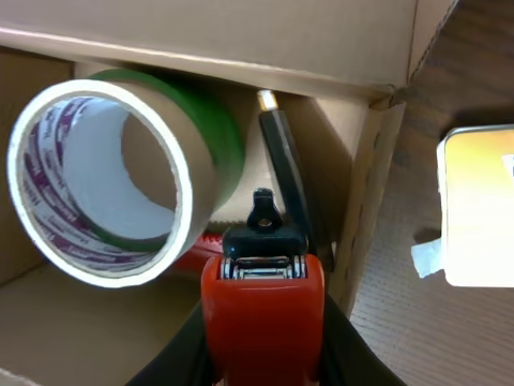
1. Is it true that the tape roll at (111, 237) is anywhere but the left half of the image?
No.
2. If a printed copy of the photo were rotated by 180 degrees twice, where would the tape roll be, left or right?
Left.
